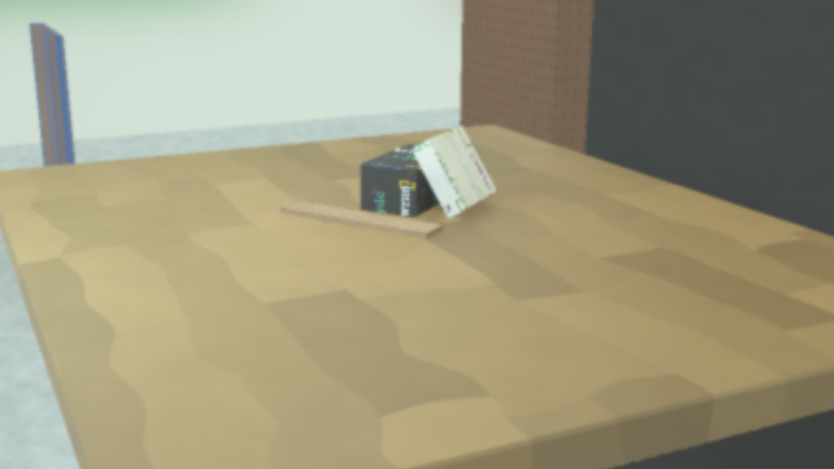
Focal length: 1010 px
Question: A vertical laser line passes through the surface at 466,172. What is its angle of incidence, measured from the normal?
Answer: Roughly 58°.

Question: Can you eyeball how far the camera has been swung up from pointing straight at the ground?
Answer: Roughly 73°.

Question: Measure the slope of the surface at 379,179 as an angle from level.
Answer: Roughly 90°.

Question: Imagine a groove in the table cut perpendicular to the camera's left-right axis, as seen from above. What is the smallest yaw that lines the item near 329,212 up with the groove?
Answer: Roughly 60°.

